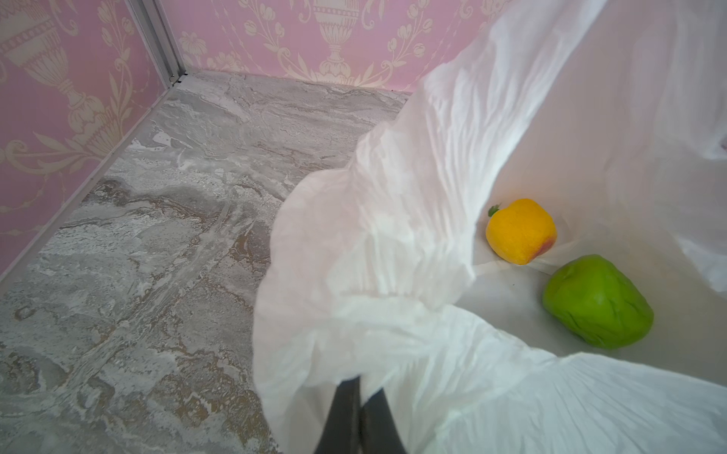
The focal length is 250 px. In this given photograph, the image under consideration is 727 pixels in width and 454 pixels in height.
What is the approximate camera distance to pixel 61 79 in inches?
12.98

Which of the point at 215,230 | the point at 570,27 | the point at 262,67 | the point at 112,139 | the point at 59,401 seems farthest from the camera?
the point at 262,67

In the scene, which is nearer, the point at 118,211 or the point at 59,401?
the point at 59,401

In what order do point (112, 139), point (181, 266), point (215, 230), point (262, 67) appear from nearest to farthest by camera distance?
point (181, 266) < point (215, 230) < point (112, 139) < point (262, 67)

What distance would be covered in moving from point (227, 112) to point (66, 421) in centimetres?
38.7

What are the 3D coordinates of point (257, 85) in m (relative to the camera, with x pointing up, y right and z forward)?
(0.242, -0.194, 0.478)

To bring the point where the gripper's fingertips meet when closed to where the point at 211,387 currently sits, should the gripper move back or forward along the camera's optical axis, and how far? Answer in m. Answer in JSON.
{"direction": "forward", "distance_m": 0.111}

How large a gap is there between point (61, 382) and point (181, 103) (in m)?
0.381

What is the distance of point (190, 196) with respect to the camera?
31.4cm

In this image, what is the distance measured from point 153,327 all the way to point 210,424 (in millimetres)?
96

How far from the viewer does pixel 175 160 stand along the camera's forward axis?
1.132ft

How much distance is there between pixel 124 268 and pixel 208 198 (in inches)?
4.13

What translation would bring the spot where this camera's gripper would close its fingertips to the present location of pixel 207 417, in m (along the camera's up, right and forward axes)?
(-0.088, -0.116, 0.100)

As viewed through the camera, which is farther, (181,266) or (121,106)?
(121,106)

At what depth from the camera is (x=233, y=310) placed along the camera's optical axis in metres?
0.241

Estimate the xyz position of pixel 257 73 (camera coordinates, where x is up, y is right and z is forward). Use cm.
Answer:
(29.3, -21.7, 53.6)

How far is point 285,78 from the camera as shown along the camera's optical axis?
0.535m

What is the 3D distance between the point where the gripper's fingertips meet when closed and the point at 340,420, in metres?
0.030

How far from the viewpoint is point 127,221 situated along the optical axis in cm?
28.4

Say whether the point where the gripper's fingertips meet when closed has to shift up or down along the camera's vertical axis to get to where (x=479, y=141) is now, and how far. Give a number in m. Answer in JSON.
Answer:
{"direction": "up", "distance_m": 0.075}

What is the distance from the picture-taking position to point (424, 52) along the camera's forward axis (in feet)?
1.658

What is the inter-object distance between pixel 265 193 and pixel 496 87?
0.297 metres

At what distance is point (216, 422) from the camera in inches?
7.60

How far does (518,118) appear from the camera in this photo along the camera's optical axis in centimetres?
8.3

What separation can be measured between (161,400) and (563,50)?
0.306 metres

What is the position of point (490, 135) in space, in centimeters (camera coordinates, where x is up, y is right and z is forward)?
(2.6, 4.2, 8.2)
